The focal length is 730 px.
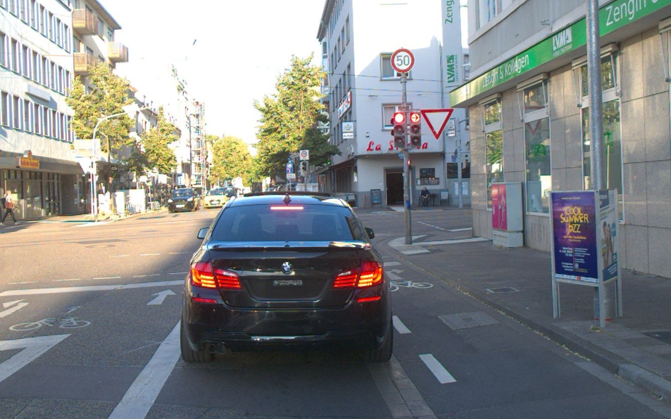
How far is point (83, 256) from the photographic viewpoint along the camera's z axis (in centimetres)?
1678

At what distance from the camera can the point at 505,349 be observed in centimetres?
676

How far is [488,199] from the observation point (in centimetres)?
1796

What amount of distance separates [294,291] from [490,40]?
43.8ft

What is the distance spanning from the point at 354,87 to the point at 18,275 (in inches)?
1418

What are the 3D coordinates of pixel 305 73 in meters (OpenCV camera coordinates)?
(-2.05, -8.90, 49.66)

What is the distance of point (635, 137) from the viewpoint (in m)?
10.8

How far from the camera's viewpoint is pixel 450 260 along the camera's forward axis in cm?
1385

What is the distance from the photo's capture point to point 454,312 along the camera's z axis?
8833 mm

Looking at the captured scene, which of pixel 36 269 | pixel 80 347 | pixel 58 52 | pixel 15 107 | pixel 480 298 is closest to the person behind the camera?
pixel 80 347

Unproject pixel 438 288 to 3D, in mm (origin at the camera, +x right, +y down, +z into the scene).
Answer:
(1479, 1084, 10629)

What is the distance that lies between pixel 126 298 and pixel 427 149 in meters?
38.5

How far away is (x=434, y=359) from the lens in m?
6.62

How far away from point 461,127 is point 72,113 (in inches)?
1082

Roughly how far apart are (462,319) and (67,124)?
47.0 m

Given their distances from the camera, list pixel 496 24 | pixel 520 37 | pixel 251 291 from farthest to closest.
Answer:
pixel 496 24, pixel 520 37, pixel 251 291

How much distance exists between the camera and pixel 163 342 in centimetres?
743

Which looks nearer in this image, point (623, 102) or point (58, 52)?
point (623, 102)

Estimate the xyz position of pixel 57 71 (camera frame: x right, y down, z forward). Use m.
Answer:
(-18.66, -8.88, 48.10)

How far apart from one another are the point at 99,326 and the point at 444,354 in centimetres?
393

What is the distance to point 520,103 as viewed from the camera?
15.3 meters

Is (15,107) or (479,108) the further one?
(15,107)

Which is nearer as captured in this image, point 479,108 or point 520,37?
point 520,37
